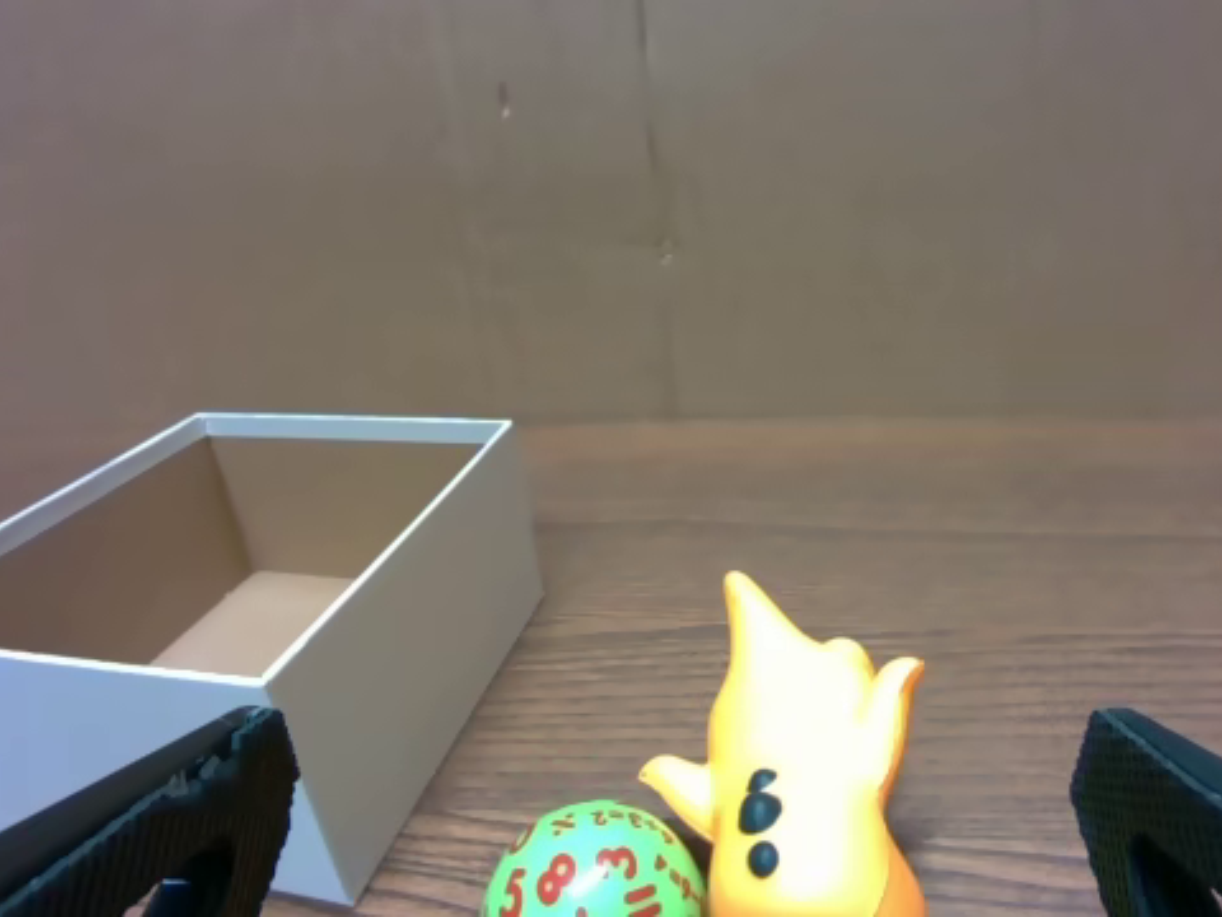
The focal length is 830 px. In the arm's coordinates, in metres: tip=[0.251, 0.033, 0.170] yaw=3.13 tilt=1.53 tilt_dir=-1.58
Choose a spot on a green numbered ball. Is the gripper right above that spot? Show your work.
Green numbered ball: pixel (599, 864)
Spot straight below the gripper: below the picture
Gap right in the picture ≈ -0.029 m
Gap up in the picture ≈ 0.078 m
Picture right, in the arm's axes = (cos(yaw), sin(yaw)) = (cos(3.13), sin(3.13)) = (-1.000, 0.012)
Picture up, in the arm's axes = (-sin(yaw), cos(yaw)) = (-0.012, -1.000)
Move = gap right × picture right + gap up × picture up = -0.029 × (-1.000, 0.012) + 0.078 × (-0.012, -1.000) = (0.028, -0.078) m
Goal = tip + move = (0.251, 0.033) + (0.028, -0.078) = (0.279, -0.045) m
Distance to move = √(0.028² + (-0.078)²) = 0.083 m
Lined up (within 0.02 m)? 0.083 ≥ 0.02, so no
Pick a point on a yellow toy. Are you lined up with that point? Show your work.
Yellow toy: pixel (805, 760)
Spot straight below the gripper: below the picture
Gap right in the picture ≈ 0.031 m
Gap up in the picture ≈ 0.114 m
Picture right, in the arm's axes = (cos(yaw), sin(yaw)) = (cos(3.13), sin(3.13)) = (-1.000, 0.012)
Picture up, in the arm's axes = (-sin(yaw), cos(yaw)) = (-0.012, -1.000)
Move = gap right × picture right + gap up × picture up = 0.031 × (-1.000, 0.012) + 0.114 × (-0.012, -1.000) = (-0.032, -0.114) m
Goal = tip + move = (0.251, 0.033) + (-0.032, -0.114) = (0.219, -0.081) m
Distance to move = √((-0.032)² + (-0.114)²) = 0.118 m
Lined up (within 0.02 m)? 0.118 ≥ 0.02, so no
